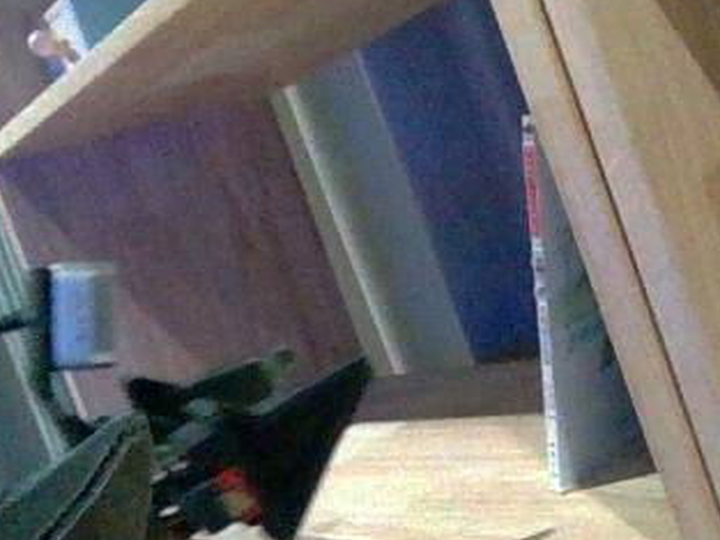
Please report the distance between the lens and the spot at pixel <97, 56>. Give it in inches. 22
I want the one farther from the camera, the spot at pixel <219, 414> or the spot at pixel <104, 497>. spot at pixel <219, 414>
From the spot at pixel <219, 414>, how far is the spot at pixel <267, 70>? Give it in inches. 17
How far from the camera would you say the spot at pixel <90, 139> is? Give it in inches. 31
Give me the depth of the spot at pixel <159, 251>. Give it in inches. 32
